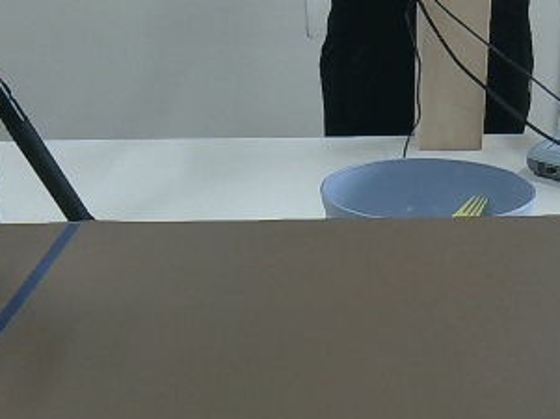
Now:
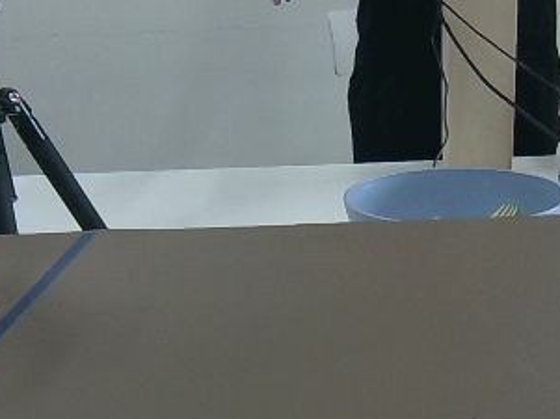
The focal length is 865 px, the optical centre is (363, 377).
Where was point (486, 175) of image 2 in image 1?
[458, 166]
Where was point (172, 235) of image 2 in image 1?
[155, 229]
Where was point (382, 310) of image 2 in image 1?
[360, 316]
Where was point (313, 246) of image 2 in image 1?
[293, 245]
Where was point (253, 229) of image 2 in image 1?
[234, 225]
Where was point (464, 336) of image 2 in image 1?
[436, 345]
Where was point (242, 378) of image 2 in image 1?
[231, 386]
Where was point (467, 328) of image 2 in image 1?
[440, 337]
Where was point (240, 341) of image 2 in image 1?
[227, 347]
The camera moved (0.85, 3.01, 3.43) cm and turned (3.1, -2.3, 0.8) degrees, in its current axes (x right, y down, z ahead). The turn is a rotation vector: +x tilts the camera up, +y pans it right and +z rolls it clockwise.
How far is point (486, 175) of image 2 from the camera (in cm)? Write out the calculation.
In image 1: (458, 166)
Lens distortion: small
Without the rotation = (458, 166) rotated by (-3.1, 2.3, -0.8) degrees = (489, 213)
Shift in y = 213 - 175 = 38 px
Pixels from centre = 213 - 377 = -164 px
Depth = (focal length · move down - pixels from centre · move ahead) / shift = (865 · 3.01 - (-164) · 3.43) / 38 = (2603.65 - (-562.52)) / 38 = 3166.17 / 38 = 83.3 cm
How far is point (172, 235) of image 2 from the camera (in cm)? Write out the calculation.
In image 1: (155, 229)
Lens distortion: small
Without the rotation = (155, 229) rotated by (-3.1, 2.3, -0.8) degrees = (191, 280)
Shift in y = 280 - 235 = 45 px
Pixels from centre = 280 - 377 = -97 px
Depth = (focal length · move down - pixels from centre · move ahead) / shift = (865 · 3.01 - (-97) · 3.43) / 45 = (2603.65 - (-332.71)) / 45 = 2936.36 / 45 = 65.3 cm
